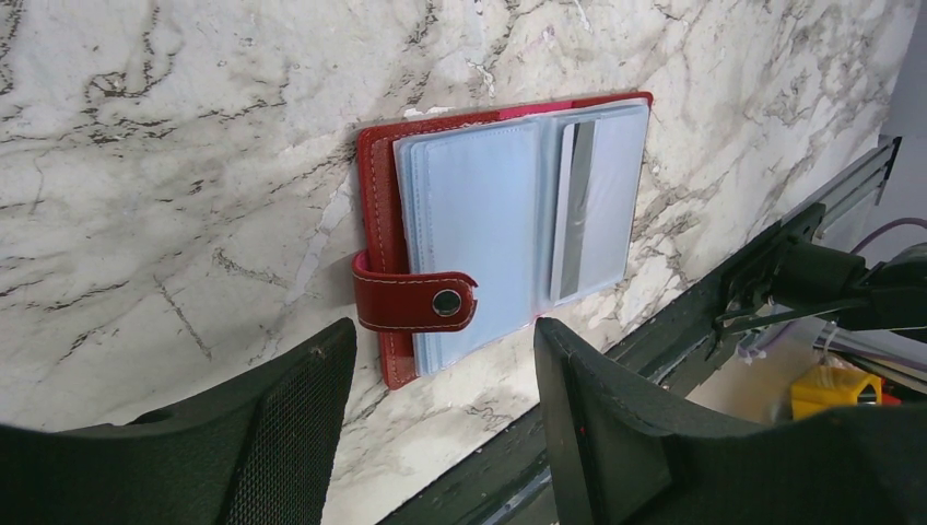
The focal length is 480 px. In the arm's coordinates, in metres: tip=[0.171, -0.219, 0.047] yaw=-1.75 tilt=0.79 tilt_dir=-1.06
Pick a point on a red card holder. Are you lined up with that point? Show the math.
Red card holder: at (397, 295)
Where the gripper would land, going straight down: (430, 317)
Gap right in the image ≈ -0.006 m
Gap up in the image ≈ 0.007 m
Image right, in the arm's axes = (cos(yaw), sin(yaw)) = (cos(-1.75), sin(-1.75)) = (-0.178, -0.984)
Image up, in the arm's axes = (-sin(yaw), cos(yaw)) = (0.984, -0.178)
Move = gap right * image right + gap up * image up = -0.006 * (-0.178, -0.984) + 0.007 * (0.984, -0.178) = (0.008, 0.005) m
Target = tip + move = (0.171, -0.219) + (0.008, 0.005) = (0.179, -0.214) m
Length of the move = sqrt(0.008^2 + 0.005^2) = 0.009 m
Lined up (within 0.02 m)? 0.009 < 0.02, so yes
